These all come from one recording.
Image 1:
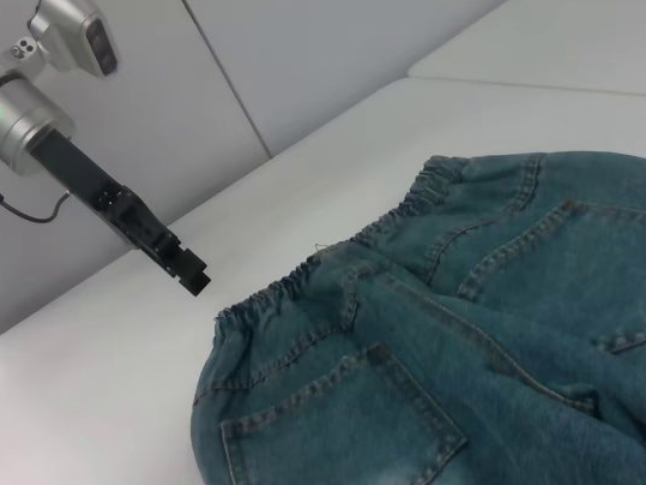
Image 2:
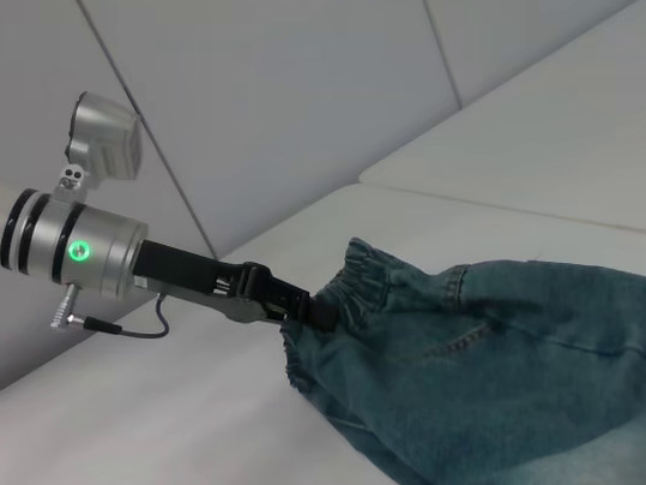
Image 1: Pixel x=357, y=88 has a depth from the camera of 95 cm.
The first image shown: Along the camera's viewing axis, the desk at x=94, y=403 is 61 cm out.
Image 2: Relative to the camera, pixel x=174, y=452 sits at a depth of 56 cm.
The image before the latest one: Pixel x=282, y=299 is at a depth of 58 cm.
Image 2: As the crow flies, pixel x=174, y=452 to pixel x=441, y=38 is 65 cm.
